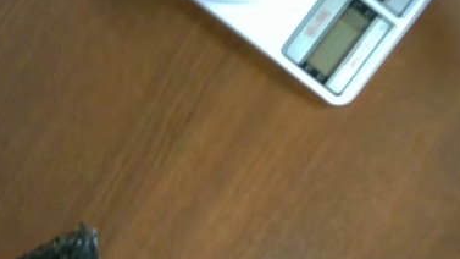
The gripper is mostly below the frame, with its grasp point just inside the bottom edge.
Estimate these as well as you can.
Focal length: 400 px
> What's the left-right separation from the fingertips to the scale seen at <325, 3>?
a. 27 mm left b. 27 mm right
b.
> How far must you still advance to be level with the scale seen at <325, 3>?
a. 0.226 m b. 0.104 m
a.
